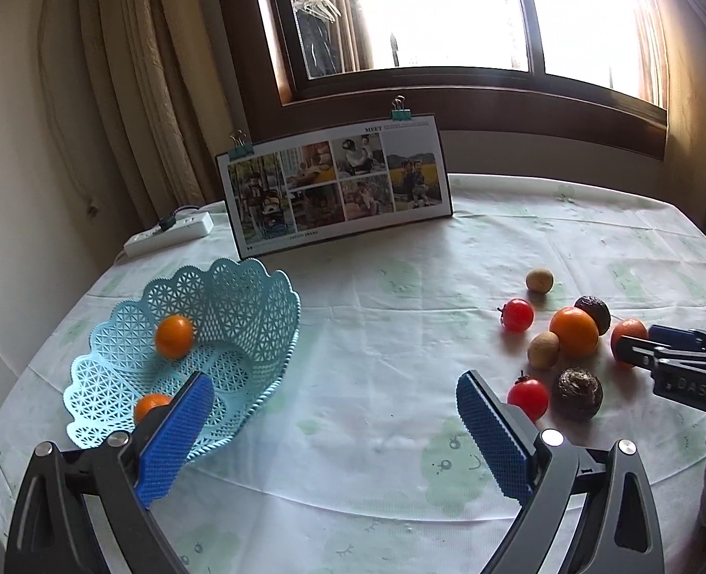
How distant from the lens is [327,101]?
2.232 ft

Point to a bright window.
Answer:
[464,17]

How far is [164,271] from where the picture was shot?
0.395m

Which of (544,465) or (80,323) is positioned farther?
(80,323)

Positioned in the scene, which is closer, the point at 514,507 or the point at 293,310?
the point at 514,507

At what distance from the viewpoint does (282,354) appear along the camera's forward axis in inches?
8.12

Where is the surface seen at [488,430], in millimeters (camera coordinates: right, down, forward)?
(44, 45, 82)

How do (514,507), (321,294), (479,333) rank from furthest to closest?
1. (321,294)
2. (479,333)
3. (514,507)

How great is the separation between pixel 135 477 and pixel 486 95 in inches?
33.03

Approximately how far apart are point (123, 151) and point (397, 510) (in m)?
0.968

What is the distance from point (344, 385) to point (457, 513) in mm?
121

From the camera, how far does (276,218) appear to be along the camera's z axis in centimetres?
37.4

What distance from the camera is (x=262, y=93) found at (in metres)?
0.682

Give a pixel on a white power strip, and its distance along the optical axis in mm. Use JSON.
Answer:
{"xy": [169, 232], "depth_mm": 461}

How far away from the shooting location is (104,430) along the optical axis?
0.156 meters

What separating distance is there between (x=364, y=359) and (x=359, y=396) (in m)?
0.034

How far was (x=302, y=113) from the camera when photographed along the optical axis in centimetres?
70.8

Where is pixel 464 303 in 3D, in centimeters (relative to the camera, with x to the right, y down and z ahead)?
(10.2, 1.4, 26.5)

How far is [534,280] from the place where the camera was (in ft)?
0.838
